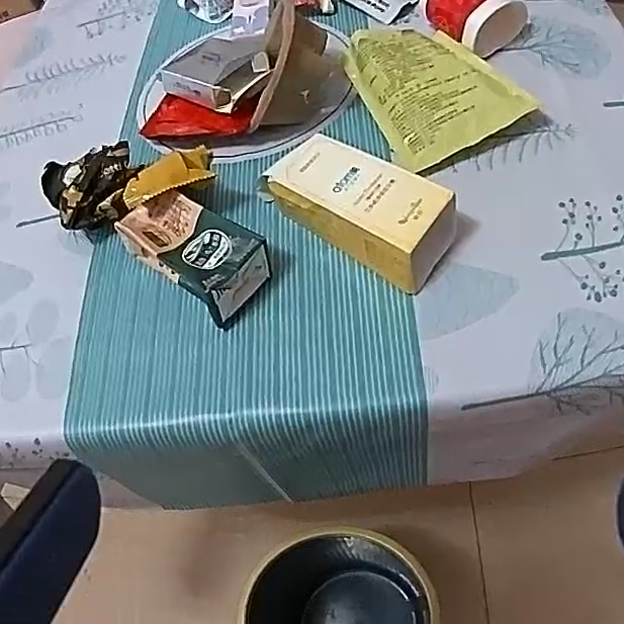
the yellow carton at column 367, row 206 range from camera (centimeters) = 37.1
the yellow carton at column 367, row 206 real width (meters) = 0.063
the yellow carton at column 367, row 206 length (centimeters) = 12.4
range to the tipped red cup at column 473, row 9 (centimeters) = 47.0
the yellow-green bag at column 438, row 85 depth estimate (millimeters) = 454
